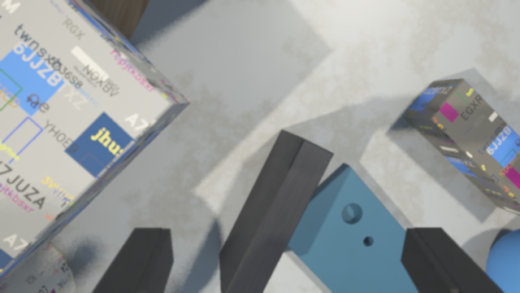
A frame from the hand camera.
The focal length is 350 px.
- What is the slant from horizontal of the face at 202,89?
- ~0°
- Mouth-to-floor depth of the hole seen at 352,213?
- ~0.7 cm
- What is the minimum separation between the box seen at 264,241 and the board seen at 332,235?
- ~0.7 cm
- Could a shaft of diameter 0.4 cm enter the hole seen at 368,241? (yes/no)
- yes
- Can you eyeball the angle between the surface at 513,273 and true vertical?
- ~11°
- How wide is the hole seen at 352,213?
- ~1.4 cm
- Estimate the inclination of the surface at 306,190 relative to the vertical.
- ~90°
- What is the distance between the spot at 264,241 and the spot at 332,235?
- ~7.0 cm
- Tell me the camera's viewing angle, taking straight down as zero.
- ~11°
